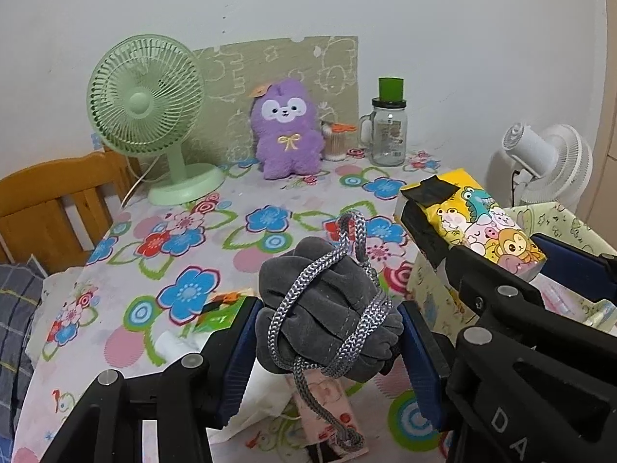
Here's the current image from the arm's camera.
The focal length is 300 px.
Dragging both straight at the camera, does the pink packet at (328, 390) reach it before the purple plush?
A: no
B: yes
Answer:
B
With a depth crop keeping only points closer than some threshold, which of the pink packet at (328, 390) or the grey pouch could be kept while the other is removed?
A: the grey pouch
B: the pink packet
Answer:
A
